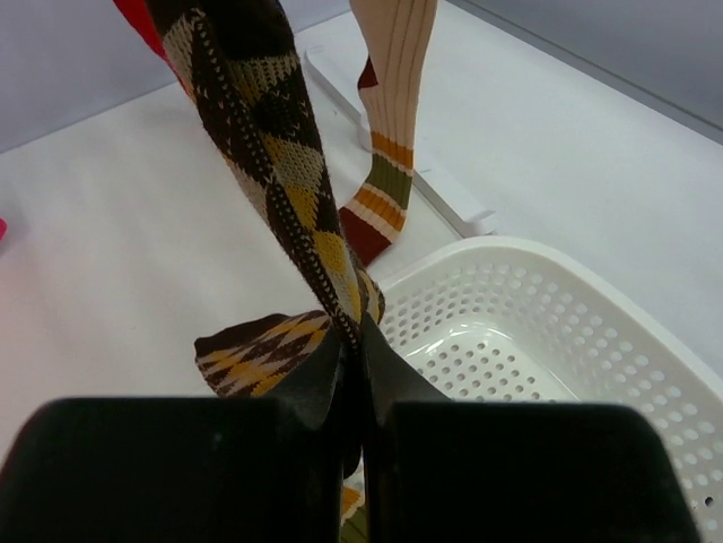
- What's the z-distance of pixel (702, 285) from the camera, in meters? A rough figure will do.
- about 0.37 meters
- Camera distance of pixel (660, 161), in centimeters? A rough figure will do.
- about 46 centimeters
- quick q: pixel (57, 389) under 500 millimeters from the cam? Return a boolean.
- true
